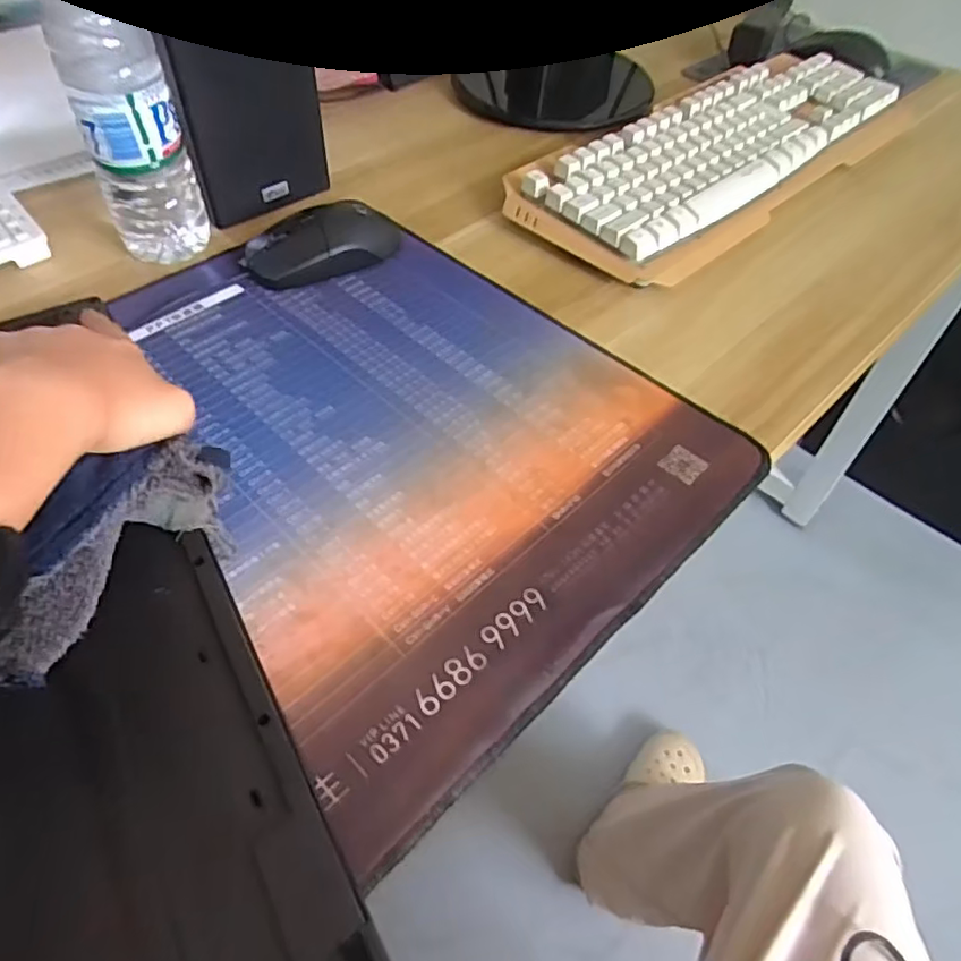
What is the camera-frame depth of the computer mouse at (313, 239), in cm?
49.9
